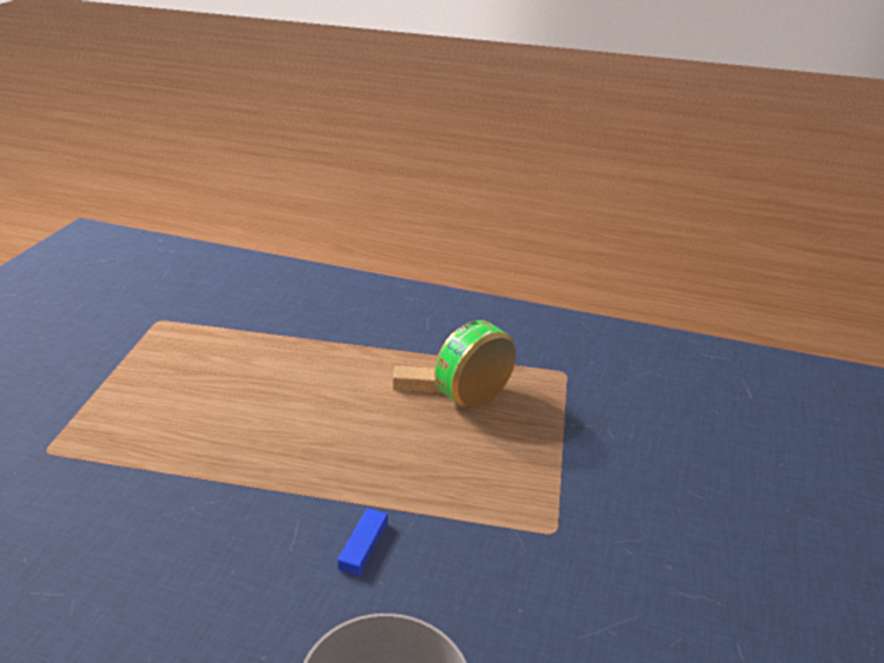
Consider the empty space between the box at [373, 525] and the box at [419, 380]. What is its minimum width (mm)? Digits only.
183
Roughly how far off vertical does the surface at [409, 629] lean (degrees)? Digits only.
1
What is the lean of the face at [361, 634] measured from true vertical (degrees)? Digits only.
3
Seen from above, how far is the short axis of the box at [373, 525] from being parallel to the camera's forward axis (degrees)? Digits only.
72
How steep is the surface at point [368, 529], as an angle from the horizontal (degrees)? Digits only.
1
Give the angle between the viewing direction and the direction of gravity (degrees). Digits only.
58
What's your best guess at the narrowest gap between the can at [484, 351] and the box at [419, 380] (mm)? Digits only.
5
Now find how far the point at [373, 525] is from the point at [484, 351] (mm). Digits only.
209
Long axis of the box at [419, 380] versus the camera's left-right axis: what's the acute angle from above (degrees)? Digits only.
2
